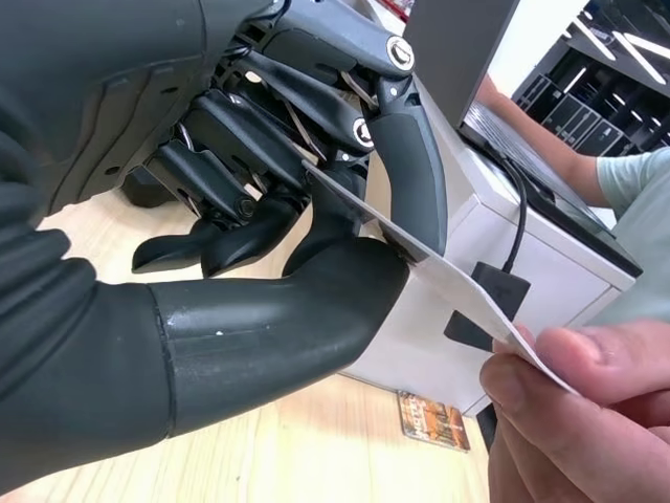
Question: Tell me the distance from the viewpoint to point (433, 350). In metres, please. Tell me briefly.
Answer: Point (433, 350) sits 0.480 m from the camera.

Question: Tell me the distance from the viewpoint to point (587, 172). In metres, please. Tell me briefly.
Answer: Point (587, 172) sits 0.789 m from the camera.

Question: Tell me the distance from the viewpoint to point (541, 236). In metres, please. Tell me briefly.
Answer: Point (541, 236) sits 0.399 m from the camera.

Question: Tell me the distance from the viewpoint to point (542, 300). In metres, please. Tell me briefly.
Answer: Point (542, 300) sits 0.444 m from the camera.

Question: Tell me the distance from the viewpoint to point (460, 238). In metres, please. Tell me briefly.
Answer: Point (460, 238) sits 0.398 m from the camera.

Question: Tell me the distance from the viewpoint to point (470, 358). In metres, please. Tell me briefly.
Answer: Point (470, 358) sits 0.491 m from the camera.

